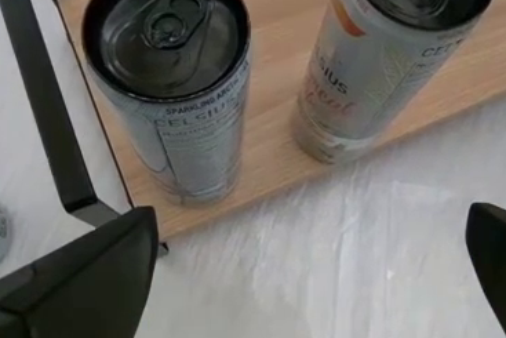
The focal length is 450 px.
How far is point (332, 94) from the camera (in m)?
0.223
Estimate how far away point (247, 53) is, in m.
0.149
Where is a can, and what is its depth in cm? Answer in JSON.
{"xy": [166, 28], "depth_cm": 14.8}
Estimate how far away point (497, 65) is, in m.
0.333
